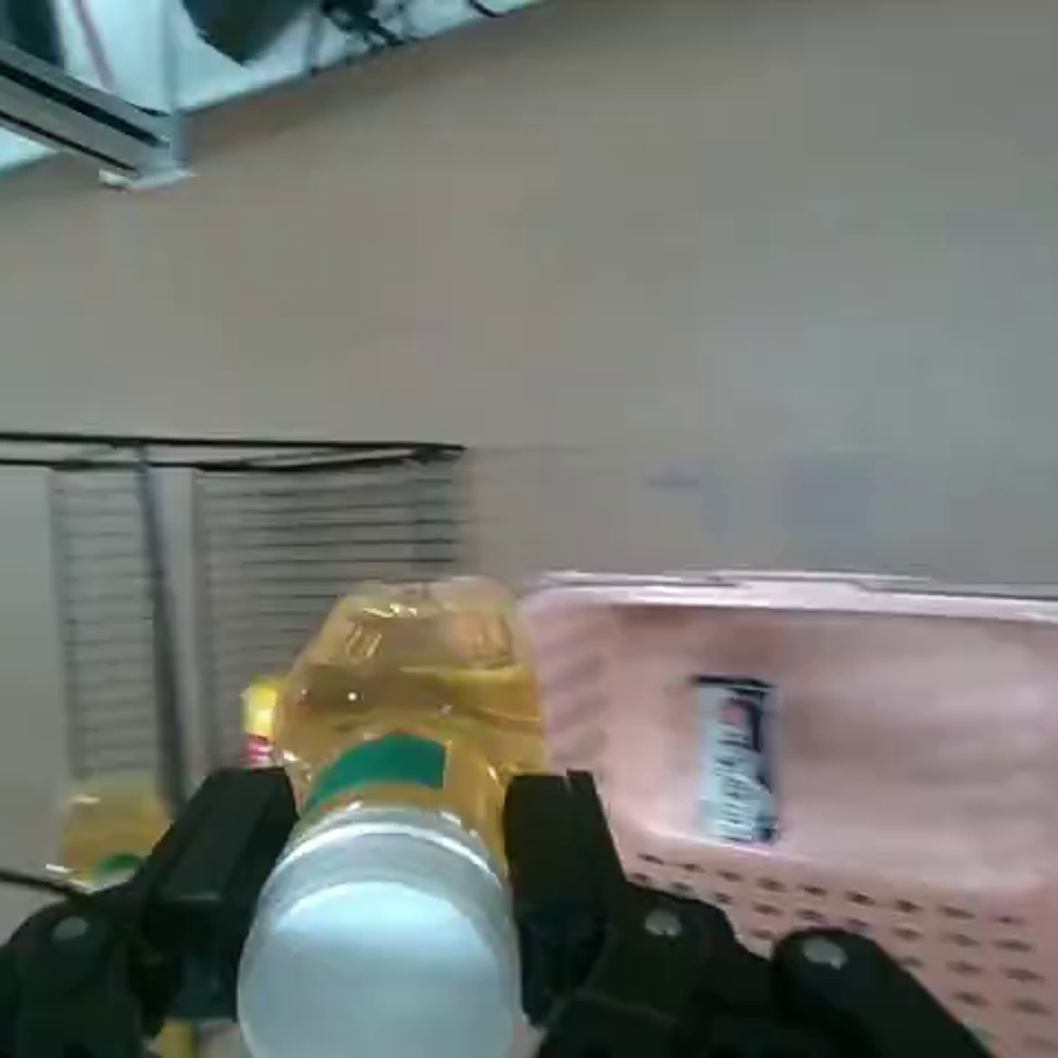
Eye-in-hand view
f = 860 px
> Sanity check: how long is the white packet really in millimetres?
89 mm
> Exceeds 19 mm in width: the white packet? Answer yes or no.
yes
